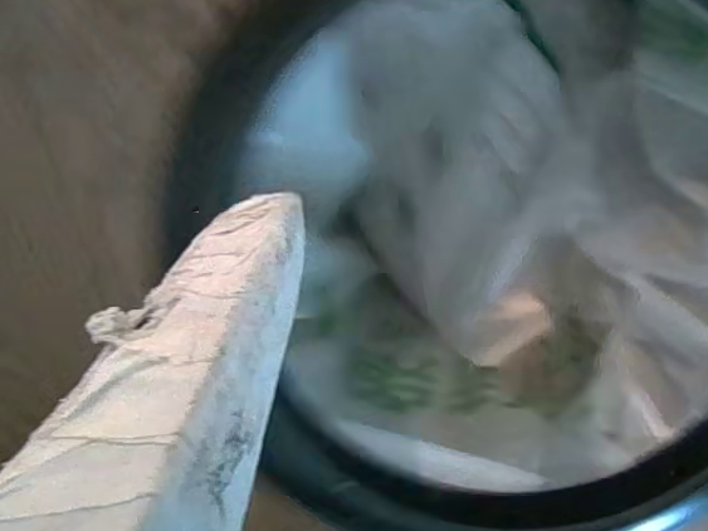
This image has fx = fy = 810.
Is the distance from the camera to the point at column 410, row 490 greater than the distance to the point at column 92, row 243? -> No
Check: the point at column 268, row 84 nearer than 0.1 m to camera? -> No
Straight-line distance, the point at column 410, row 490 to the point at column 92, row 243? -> About 0.386 m
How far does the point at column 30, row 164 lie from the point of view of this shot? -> About 0.580 m
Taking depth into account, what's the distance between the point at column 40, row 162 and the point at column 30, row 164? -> About 0.006 m
